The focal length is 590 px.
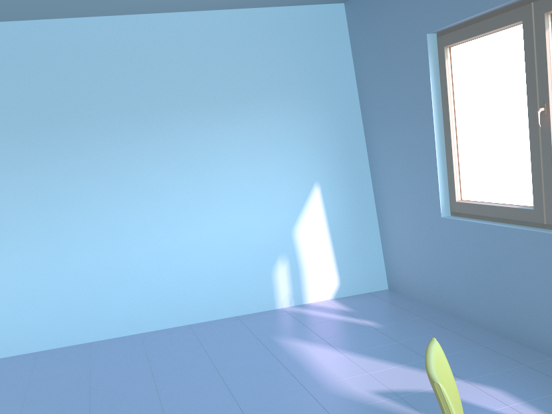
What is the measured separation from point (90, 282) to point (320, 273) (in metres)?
1.87

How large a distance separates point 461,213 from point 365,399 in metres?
1.63

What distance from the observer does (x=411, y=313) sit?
4.41 metres

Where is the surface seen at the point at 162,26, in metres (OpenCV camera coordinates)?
(-0.91, -1.44, 4.74)

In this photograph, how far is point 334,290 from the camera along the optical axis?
16.5ft

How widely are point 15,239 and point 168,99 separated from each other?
158cm

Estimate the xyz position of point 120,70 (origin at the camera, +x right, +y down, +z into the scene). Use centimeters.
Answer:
(-122, -107, 462)

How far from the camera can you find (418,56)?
420 centimetres

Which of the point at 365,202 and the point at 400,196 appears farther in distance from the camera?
the point at 365,202

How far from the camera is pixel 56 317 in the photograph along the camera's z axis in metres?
4.48

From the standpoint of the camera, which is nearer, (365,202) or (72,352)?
(72,352)

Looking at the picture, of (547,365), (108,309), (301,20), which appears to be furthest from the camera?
(301,20)

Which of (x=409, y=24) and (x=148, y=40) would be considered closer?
(x=409, y=24)

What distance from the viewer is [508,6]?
134 inches

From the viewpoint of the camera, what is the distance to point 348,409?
9.71 feet

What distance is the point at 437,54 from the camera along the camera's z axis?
411 cm

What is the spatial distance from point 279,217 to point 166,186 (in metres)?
0.96

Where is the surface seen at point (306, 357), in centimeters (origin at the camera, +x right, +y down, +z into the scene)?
(19, 96, 374)

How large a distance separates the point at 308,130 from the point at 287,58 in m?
0.63

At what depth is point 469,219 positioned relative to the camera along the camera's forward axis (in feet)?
13.1

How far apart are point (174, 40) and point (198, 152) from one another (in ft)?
3.02

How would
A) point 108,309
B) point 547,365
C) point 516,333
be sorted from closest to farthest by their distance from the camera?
point 547,365 → point 516,333 → point 108,309

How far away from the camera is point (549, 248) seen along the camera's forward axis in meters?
3.24
